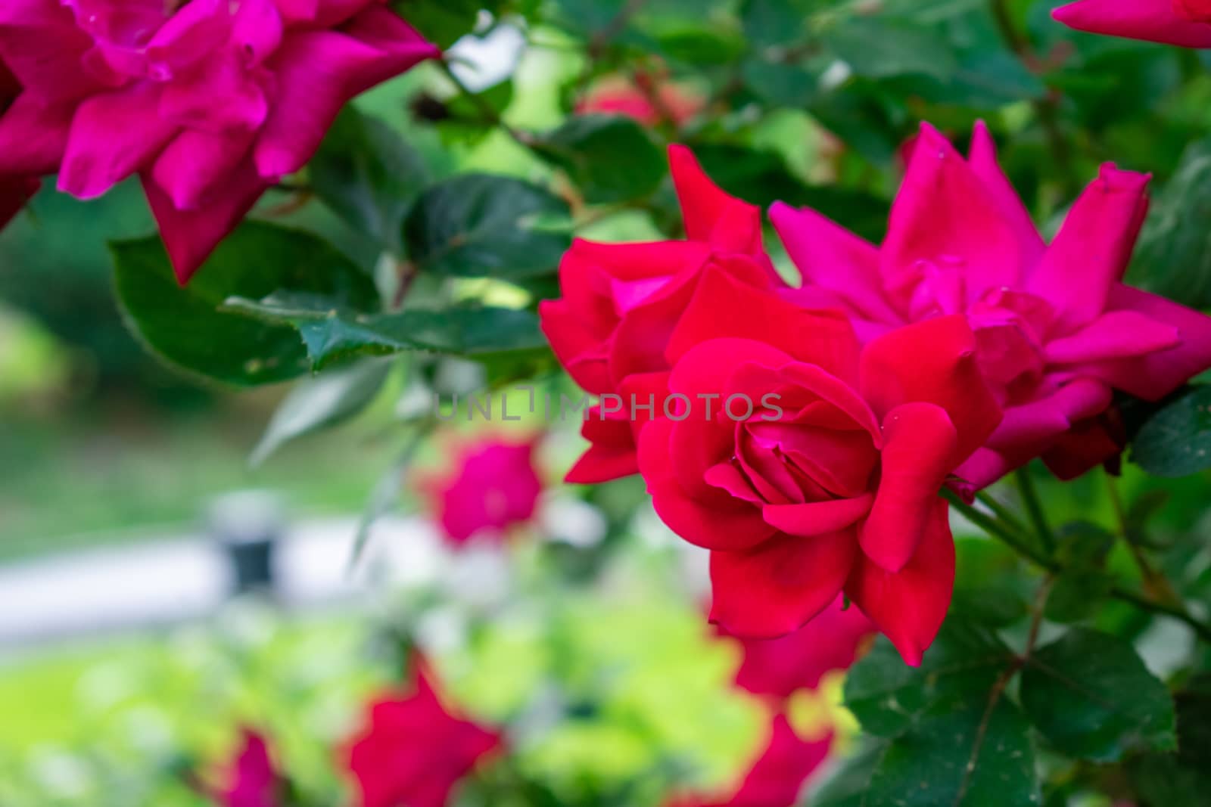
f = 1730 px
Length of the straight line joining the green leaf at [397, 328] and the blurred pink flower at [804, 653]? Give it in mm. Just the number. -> 345
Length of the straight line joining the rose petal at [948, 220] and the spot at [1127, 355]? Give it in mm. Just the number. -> 52
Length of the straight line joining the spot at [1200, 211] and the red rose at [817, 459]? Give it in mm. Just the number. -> 165
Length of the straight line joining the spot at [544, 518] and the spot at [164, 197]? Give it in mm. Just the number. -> 658
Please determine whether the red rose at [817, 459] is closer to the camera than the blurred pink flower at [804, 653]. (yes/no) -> Yes.
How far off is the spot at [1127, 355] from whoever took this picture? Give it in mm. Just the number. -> 376
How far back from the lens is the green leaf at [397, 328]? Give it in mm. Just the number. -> 410
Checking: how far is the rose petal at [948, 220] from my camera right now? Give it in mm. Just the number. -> 398
